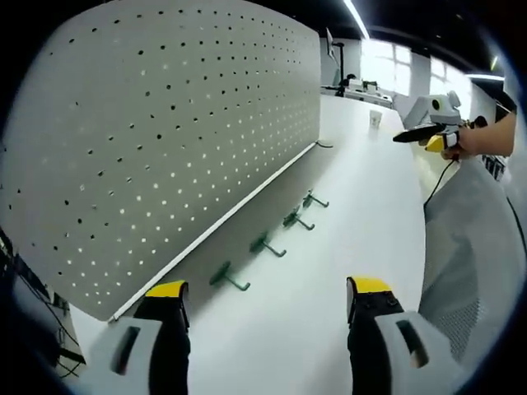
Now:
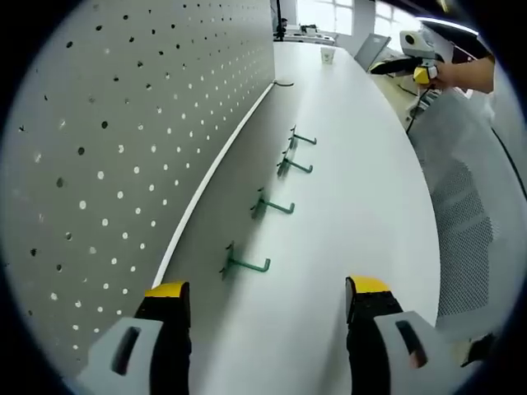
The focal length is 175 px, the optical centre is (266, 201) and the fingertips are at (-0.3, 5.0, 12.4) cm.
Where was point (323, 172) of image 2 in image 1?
[322, 232]
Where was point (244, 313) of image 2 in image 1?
[218, 319]
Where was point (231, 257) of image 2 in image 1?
[223, 272]
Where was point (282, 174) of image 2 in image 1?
[287, 225]
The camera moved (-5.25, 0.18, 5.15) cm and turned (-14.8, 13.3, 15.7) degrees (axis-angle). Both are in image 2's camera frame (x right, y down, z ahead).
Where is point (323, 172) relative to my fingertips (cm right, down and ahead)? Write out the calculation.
In image 1: (322, 232)
Lens distortion: small
Without the rotation = (322, 232) rotated by (14.8, -13.3, -15.7) degrees = (280, 176)
Parallax in x = 280 - 323 = -43 px
Pixels from centre = 280 - 266 = 14 px
Depth = (focal length * move right - pixels from centre * move ahead) / parallax = (175 * (-5.25) - 14 * 5.15) / (-43) = (-918.75 - 72.1) / (-43) = -990.85 / (-43) = 23.0 cm
Right of the camera ≈ 7.8 cm
Down from the camera ≈ -4.0 cm
From the fingertips = (right, down, depth) - fingertips = (7.8, -4.0, 23.0) - (-0.3, 5.0, 12.4) = (8.1, -9.0, 10.6) cm
Would closing now pinch that exact spot? no
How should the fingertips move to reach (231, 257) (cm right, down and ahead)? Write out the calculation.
In image 1: (223, 272)
Lens distortion: small
Without the rotation = (223, 272) rotated by (14.8, -13.3, -15.7) degrees = (198, 241)
Parallax in x = 198 - 231 = -33 px
Pixels from centre = 198 - 266 = -68 px
Depth = (focal length * move right - pixels from centre * move ahead) / parallax = (175 * (-5.25) - (-68) * 5.15) / (-33) = (-918.75 - (-350.2)) / (-33) = -568.55 / (-33) = 17.2 cm
Right of the camera ≈ -3.7 cm
Down from the camera ≈ 5.8 cm
From the fingertips = (right, down, depth) - fingertips = (-3.7, 5.8, 17.2) - (-0.3, 5.0, 12.4) = (-3.4, 0.8, 4.8) cm
Would closing now pinch that exact spot? no
